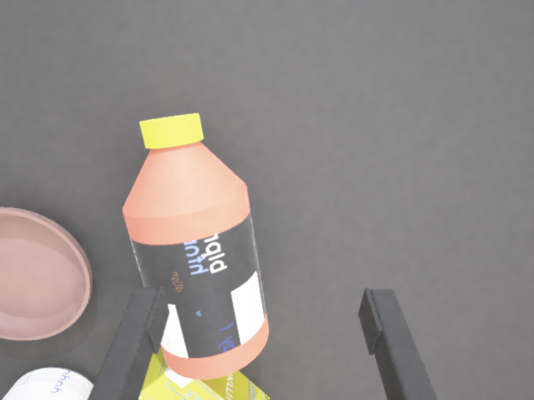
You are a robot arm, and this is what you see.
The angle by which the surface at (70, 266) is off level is 0 deg.
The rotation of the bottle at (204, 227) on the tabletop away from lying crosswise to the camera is 82 deg.
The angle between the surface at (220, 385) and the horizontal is 90 deg.
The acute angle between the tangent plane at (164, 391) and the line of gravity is 90 deg.
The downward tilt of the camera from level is 72 deg.
